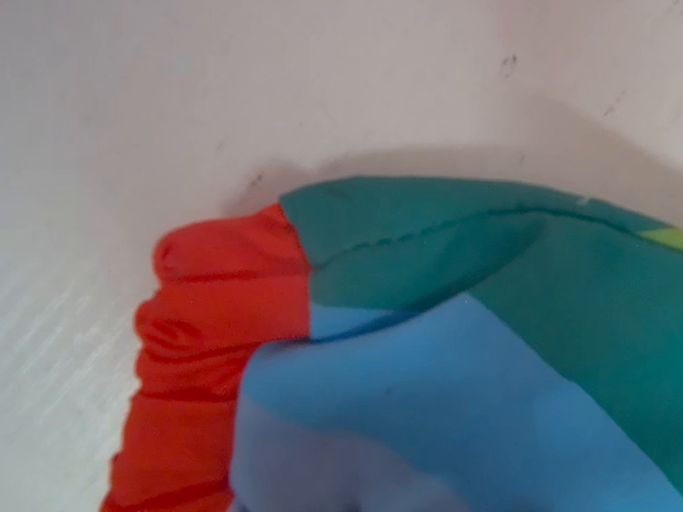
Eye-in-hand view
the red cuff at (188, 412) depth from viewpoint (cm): 8.9
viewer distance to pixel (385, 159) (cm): 9.2
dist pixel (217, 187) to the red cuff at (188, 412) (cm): 3.9
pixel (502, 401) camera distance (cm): 8.4
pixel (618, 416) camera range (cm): 8.2
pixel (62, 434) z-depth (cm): 10.0
